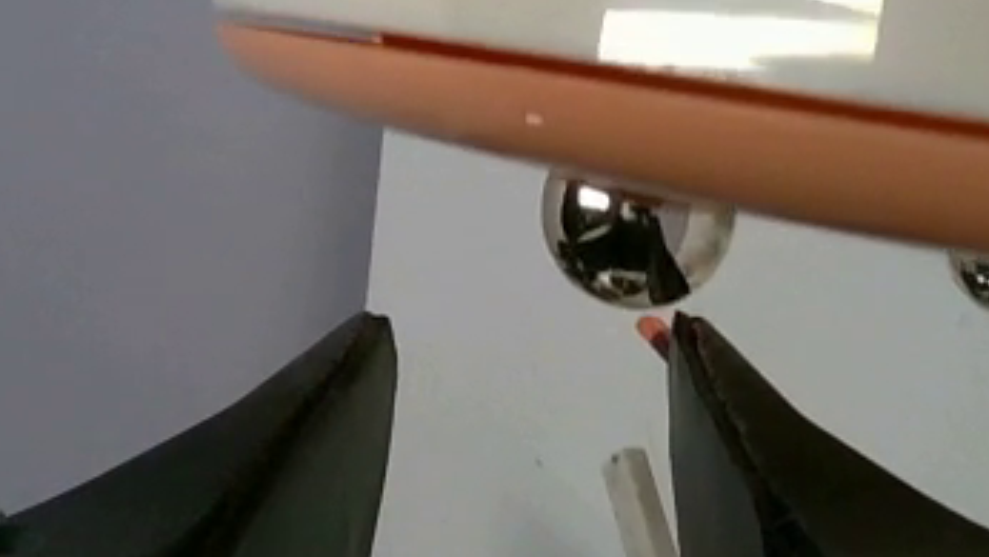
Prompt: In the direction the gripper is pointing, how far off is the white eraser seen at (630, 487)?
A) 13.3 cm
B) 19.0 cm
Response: A

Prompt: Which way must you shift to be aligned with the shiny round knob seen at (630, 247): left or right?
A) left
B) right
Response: B

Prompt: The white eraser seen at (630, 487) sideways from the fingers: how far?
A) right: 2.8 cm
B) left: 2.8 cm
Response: A

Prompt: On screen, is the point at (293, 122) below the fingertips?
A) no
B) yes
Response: A

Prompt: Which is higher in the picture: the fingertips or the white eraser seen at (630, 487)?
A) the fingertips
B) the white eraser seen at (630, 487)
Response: A

